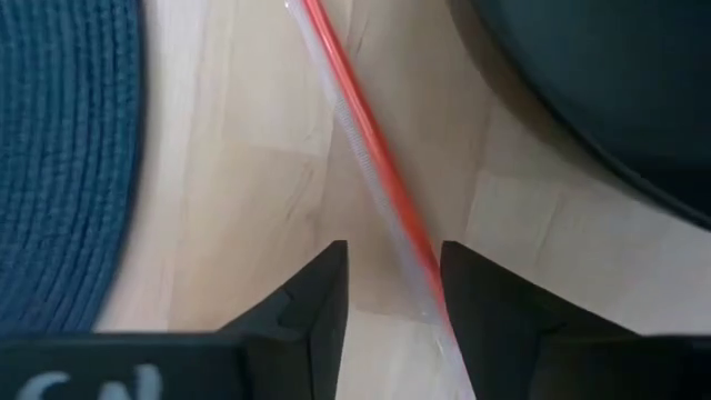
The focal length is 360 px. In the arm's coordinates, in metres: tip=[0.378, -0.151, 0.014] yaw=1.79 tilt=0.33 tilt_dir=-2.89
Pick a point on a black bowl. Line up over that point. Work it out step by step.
Black bowl: pixel (622, 90)
Spot straight below the gripper: (383, 246)
Error right in the image ≈ 0.074 m
Error up in the image ≈ 0.052 m
Image right, in the arm's axes = (cos(yaw), sin(yaw)) = (cos(1.79), sin(1.79)) = (-0.217, 0.976)
Image up, in the arm's axes = (-sin(yaw), cos(yaw)) = (-0.976, -0.217)
Move = error right · image right + error up · image up = 0.074 · (-0.217, 0.976) + 0.052 · (-0.976, -0.217) = (-0.067, 0.061) m
New position = tip + move = (0.378, -0.151) + (-0.067, 0.061) = (0.311, -0.090) m
Length of the move = √((-0.067)² + 0.061²) = 0.091 m
Lined up before moving (within 0.02 m)? 0.091 ≥ 0.02, so no
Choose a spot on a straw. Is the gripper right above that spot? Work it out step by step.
Straw: pixel (378, 167)
Spot straight below the gripper: (383, 246)
Error right in the image ≈ -0.002 m
Error up in the image ≈ 0.028 m
Image right, in the arm's axes = (cos(yaw), sin(yaw)) = (cos(1.79), sin(1.79)) = (-0.217, 0.976)
Image up, in the arm's axes = (-sin(yaw), cos(yaw)) = (-0.976, -0.217)
Move = error right · image right + error up · image up = -0.002 · (-0.217, 0.976) + 0.028 · (-0.976, -0.217) = (-0.027, -0.008) m
New position = tip + move = (0.378, -0.151) + (-0.027, -0.008) = (0.351, -0.159) m
Length of the move = √((-0.027)² + (-0.008)²) = 0.028 m
Lined up (within 0.02 m)? 0.028 ≥ 0.02, so no
